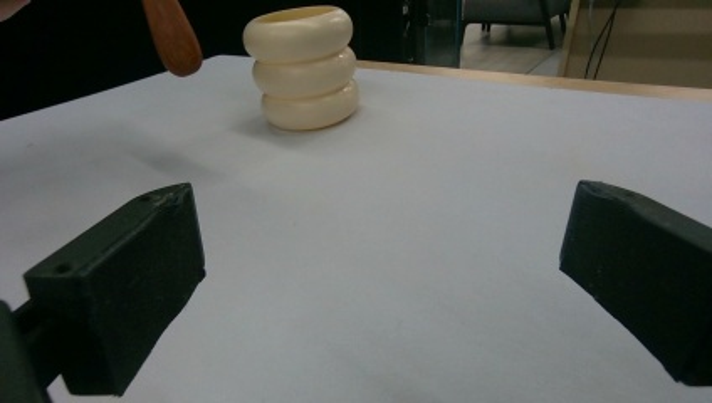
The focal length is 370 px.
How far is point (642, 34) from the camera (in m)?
1.169
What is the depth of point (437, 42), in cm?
176.1
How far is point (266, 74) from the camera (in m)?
0.336
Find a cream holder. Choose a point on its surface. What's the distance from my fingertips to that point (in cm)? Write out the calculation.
Where the fingertips would meet: at (384, 229), depth: about 11.2 cm
Cream holder: at (294, 37), depth: about 30.7 cm
Forward = object depth - fingertip depth = 30.7 - 11.2 = 19.5 cm
Right of the fingertips: about -6.0 cm
Down from the fingertips: about -14.8 cm
Distance = sqrt(forward^2 + right^2 + down^2) = sqrt(19.5^2 + (-6.0)^2 + (-14.8)^2) = 25.2 cm
